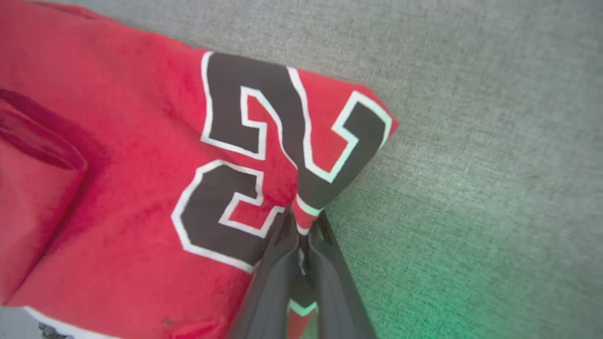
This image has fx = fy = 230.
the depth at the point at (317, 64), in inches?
3.8 inches
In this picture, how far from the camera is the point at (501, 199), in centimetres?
7.8 centimetres
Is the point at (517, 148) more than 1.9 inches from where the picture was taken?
yes
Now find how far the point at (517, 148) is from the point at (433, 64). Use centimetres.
4.2 centimetres
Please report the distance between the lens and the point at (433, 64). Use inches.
3.4 inches
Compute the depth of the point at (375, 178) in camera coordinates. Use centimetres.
8.8 centimetres
